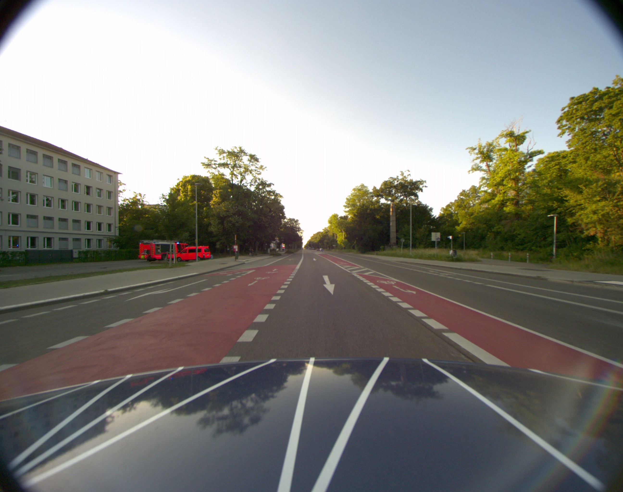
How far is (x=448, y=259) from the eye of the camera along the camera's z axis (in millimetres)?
23942

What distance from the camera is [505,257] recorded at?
27208 mm

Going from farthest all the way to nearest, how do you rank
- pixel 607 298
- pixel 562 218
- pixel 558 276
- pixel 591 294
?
pixel 562 218, pixel 558 276, pixel 591 294, pixel 607 298

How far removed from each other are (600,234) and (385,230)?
3456 centimetres

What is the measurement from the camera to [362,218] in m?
55.4

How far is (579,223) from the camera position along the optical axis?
18156 millimetres

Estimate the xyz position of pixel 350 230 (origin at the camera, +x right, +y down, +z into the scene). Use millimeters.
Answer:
(9384, -4633, 54939)

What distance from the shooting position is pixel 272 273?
14.8 m

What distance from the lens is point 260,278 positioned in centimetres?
1267

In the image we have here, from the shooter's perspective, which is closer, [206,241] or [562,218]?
[562,218]

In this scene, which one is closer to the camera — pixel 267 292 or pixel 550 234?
pixel 267 292

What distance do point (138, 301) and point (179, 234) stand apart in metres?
12.6

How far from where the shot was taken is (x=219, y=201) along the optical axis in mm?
39752

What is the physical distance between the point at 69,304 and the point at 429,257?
30549mm

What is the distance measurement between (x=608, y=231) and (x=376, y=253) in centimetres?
2980

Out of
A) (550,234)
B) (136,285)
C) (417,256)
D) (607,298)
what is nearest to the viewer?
(607,298)

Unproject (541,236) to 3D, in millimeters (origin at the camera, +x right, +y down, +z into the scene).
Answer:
(24830, -1248, 23697)

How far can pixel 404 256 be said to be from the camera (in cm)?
3346

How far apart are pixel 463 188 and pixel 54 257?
98242 millimetres

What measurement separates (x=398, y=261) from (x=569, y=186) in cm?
1619

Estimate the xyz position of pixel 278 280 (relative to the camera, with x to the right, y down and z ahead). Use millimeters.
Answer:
(-1799, 1688, 11625)

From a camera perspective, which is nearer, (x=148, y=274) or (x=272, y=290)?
(x=272, y=290)

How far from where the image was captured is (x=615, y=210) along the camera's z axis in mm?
16639
